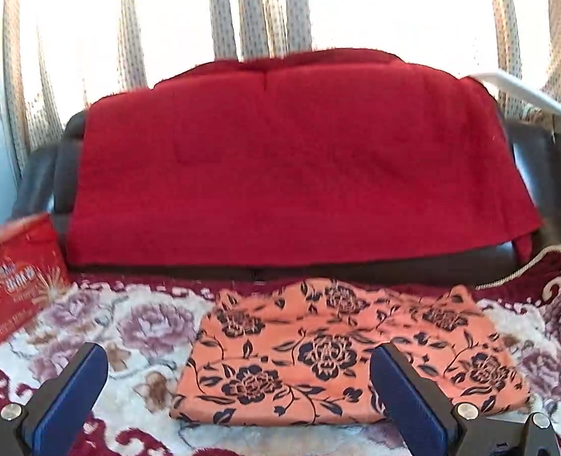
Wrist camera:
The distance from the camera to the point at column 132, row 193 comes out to 73 centimetres.
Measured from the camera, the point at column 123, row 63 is 90 centimetres away.
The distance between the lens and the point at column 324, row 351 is 38 centimetres.
